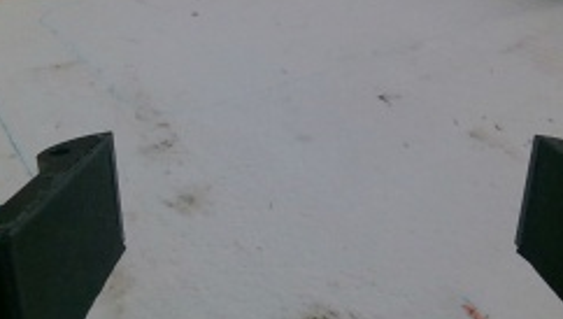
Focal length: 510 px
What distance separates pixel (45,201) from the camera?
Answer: roughly 0.069 m
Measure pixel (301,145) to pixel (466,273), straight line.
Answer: roughly 0.089 m
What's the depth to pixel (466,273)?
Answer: roughly 0.171 m
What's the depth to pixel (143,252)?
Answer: roughly 0.169 m
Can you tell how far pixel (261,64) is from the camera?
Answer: roughly 0.291 m
